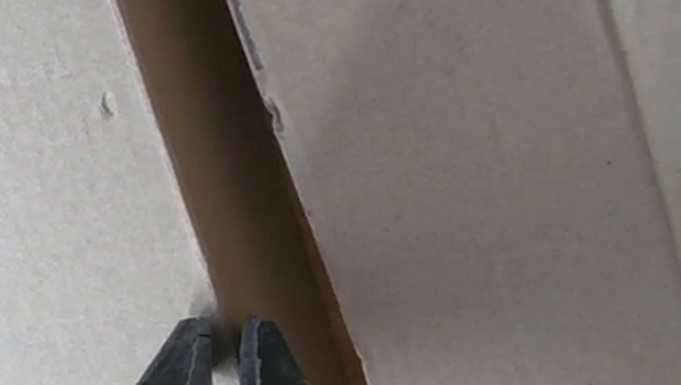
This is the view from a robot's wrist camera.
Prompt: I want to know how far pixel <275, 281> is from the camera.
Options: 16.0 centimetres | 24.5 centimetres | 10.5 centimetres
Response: 16.0 centimetres

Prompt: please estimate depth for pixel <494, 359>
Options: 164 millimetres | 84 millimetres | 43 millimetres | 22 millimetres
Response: 164 millimetres

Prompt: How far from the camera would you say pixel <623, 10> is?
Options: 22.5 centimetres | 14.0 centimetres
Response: 14.0 centimetres

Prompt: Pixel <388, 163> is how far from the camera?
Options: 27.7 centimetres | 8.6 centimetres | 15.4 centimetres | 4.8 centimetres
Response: 15.4 centimetres

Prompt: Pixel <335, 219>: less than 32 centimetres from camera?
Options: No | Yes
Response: Yes

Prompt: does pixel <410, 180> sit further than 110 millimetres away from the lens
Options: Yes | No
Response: Yes

